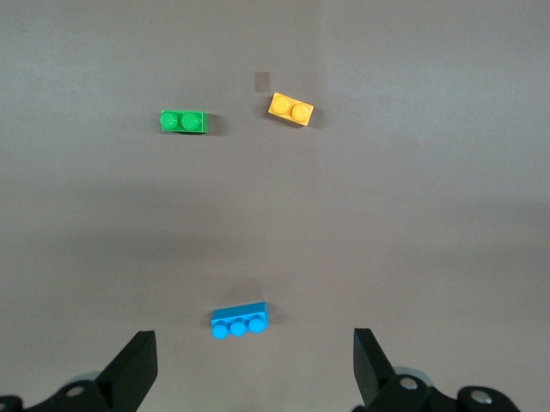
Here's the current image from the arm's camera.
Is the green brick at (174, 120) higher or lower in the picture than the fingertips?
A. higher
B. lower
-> A.
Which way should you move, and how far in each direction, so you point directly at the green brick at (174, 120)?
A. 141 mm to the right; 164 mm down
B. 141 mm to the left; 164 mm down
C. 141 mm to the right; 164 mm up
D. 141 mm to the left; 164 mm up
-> D.
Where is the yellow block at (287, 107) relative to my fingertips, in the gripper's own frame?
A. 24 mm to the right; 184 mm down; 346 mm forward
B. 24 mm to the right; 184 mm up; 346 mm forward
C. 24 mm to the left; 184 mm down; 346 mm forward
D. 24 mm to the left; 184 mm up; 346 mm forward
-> B.
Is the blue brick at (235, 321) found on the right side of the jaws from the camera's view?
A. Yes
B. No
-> B.
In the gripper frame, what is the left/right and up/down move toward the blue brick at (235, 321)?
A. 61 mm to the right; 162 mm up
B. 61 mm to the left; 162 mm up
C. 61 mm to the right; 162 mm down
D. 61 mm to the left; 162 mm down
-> D.
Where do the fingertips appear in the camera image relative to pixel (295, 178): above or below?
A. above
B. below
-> B.
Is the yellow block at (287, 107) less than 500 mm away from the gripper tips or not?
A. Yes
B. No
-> A.
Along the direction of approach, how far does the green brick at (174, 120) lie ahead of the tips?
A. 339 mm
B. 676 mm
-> A.
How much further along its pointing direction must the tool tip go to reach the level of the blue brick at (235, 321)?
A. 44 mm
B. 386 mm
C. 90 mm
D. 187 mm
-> B.
